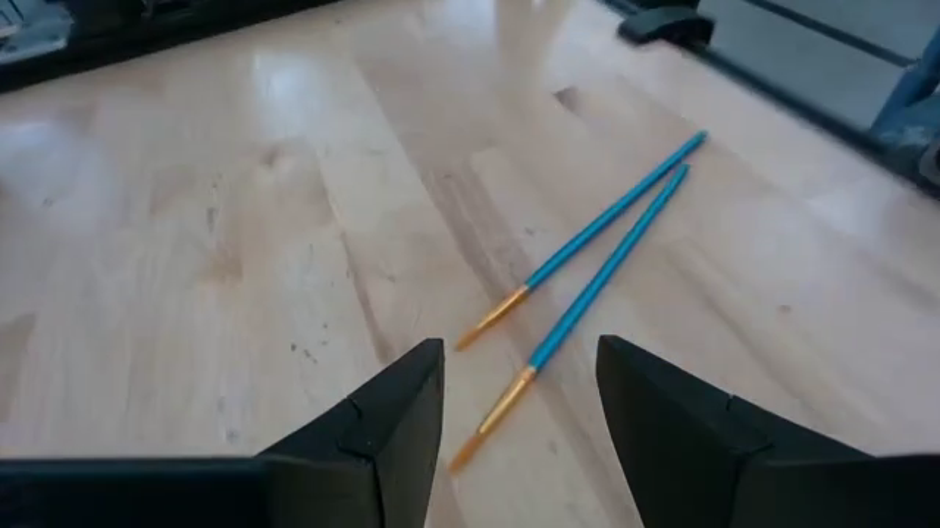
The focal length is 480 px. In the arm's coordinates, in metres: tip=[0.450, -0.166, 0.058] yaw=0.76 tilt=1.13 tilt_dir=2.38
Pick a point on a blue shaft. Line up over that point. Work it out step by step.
Blue shaft: pixel (579, 307)
Where the gripper would land: (526, 450)
Offset right in the image ≈ 0.024 m
Offset up in the image ≈ 0.052 m
Image right, in the arm's axes = (cos(yaw), sin(yaw)) = (cos(0.76), sin(0.76)) = (0.725, 0.689)
Image up, in the arm's axes = (-sin(yaw), cos(yaw)) = (-0.689, 0.725)
Move = offset right * image right + offset up * image up = 0.024 * (0.725, 0.689) + 0.052 * (-0.689, 0.725) = (-0.018, 0.054) m
New position = tip + move = (0.450, -0.166) + (-0.018, 0.054) = (0.432, -0.112) m
Length of the move = sqrt((-0.018)^2 + 0.054^2) = 0.057 m
Lined up before the move (within 0.02 m)? 0.057 >= 0.02, so no
